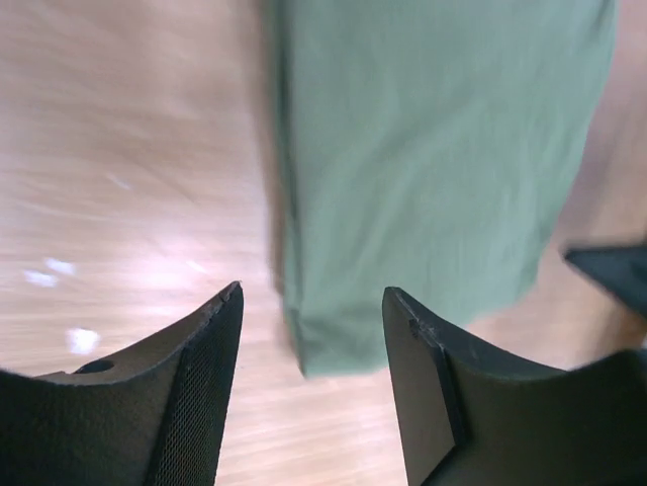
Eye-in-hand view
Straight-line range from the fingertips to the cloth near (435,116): 13.0 cm.
